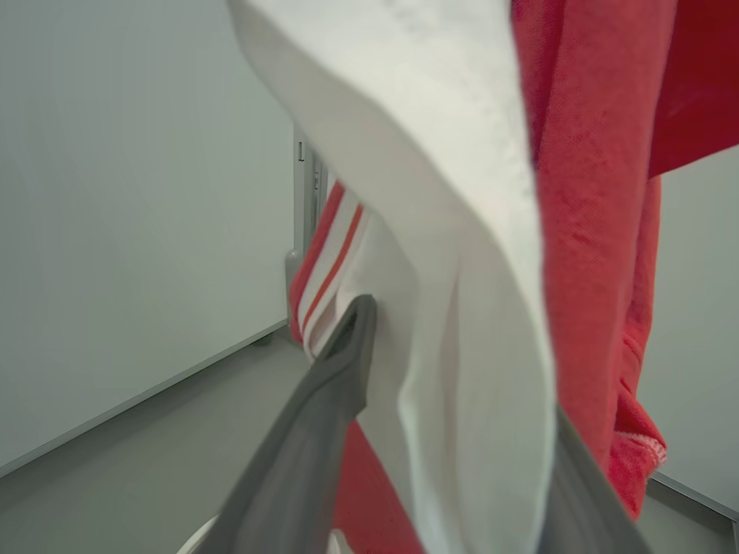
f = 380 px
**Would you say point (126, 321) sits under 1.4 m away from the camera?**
yes

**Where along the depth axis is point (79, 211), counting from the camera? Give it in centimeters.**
About 50.4 cm from the camera.

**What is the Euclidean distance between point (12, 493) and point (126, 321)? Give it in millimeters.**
My estimate is 303 mm.

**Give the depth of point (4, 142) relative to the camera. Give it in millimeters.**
Looks like 421 mm.

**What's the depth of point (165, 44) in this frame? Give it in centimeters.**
The depth is 49.9 cm.

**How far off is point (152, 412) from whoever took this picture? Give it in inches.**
I'd say 29.1 in.

